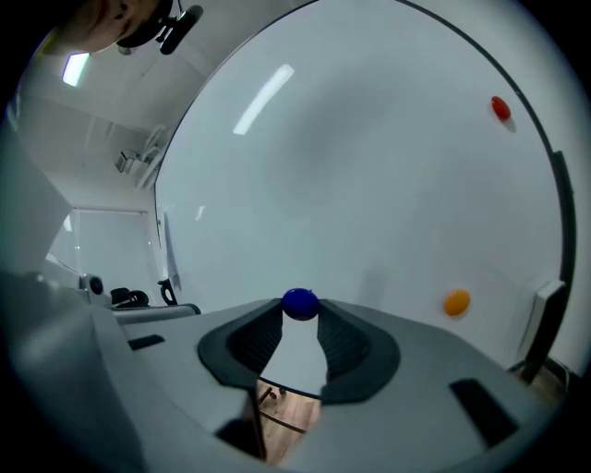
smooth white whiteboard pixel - (369,186)
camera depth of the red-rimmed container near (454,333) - red-rimmed container not found
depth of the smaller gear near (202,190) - no smaller gear visible
